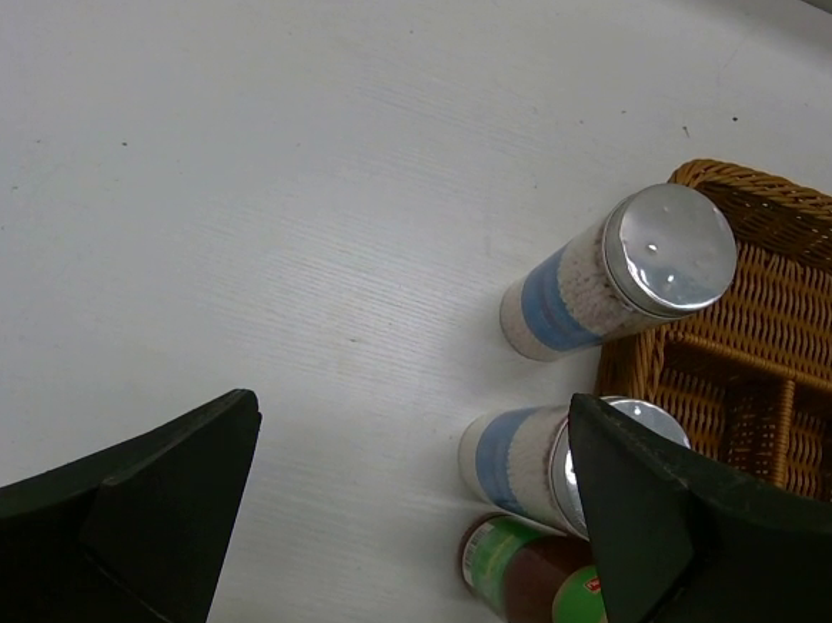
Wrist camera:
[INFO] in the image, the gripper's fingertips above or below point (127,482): Above.
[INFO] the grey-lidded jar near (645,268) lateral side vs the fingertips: Right.
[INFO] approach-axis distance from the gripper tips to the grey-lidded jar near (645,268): 0.088 m.
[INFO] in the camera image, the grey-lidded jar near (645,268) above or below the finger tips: Above.
